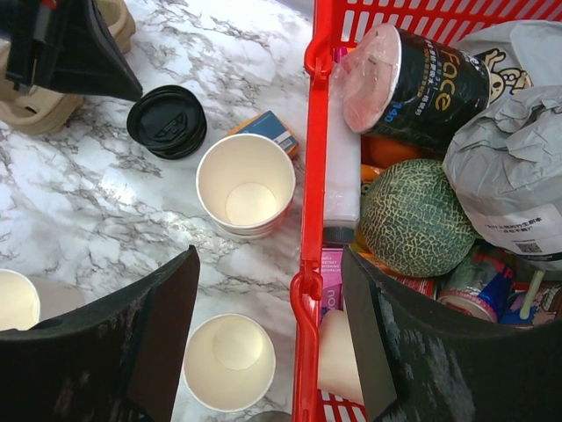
Tell me how much farther the gripper must advance to line up with the black lid at pixel (x=167, y=122).
roughly 297 millimeters

Distance the end effector must still advance to come level with the basket at pixel (x=342, y=21)?
roughly 307 millimeters

Along the gripper's forward direction, how far do the fingertips have left to the cup at pixel (x=229, y=360)?
roughly 37 millimeters

Which side would I find the basket at pixel (x=342, y=21) on relative to my fingers, left or right?
right

How far across, left or right, is the black lid at pixel (x=167, y=122) from the jaws?
143 millimeters left

I'm aiming for the cup at pixel (x=229, y=360): left or right from here?
left

